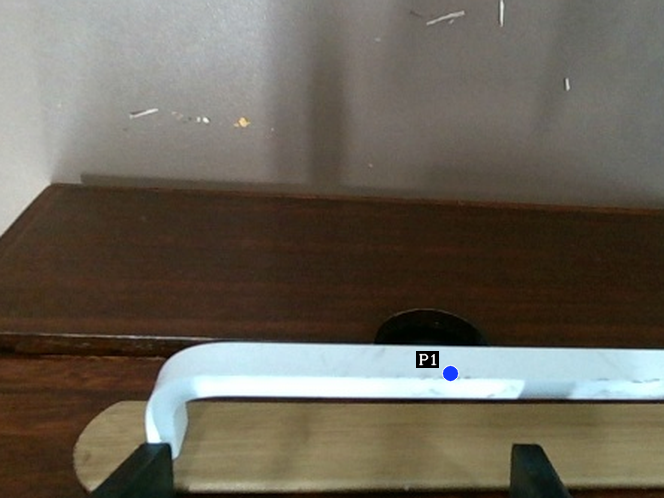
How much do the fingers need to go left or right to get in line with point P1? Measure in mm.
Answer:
right 29 millimeters
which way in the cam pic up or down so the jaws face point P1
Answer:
up
